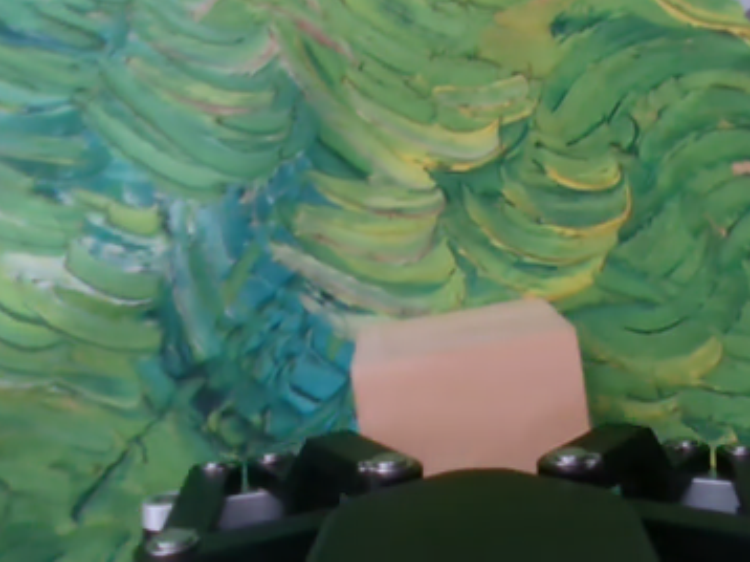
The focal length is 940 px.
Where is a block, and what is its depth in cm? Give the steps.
Position in the image: (470, 374)
Endpoints: (359, 411), (580, 377)
Apparent size = √((580 − 359)² + (411 − 377)²) = 224 px
Real size ≈ 5.9 cm
Distance from the camera = focal length × real size ÷ apparent size = 940 × 5.9 ÷ 224 = 24.8 cm
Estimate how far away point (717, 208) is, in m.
0.32
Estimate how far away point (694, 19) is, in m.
0.32
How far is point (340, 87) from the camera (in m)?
0.30
